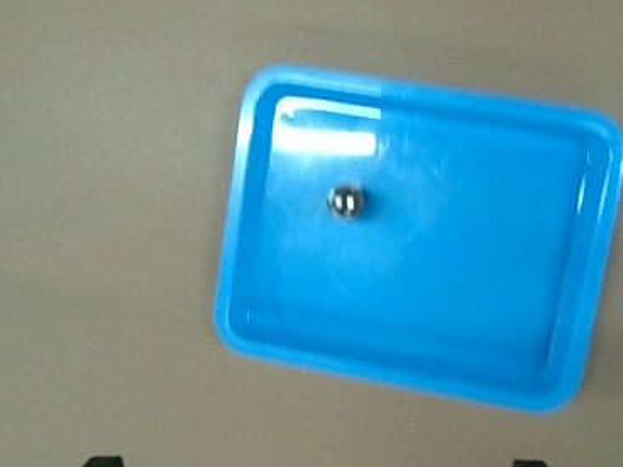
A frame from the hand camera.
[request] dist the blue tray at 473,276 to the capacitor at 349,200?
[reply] About 5in
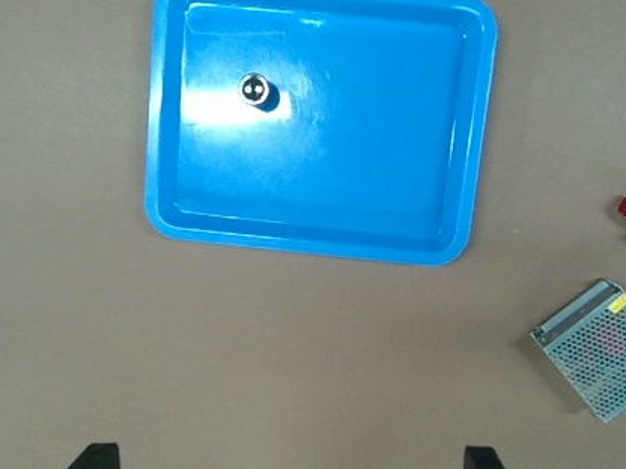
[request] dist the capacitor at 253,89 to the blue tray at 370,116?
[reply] About 5in
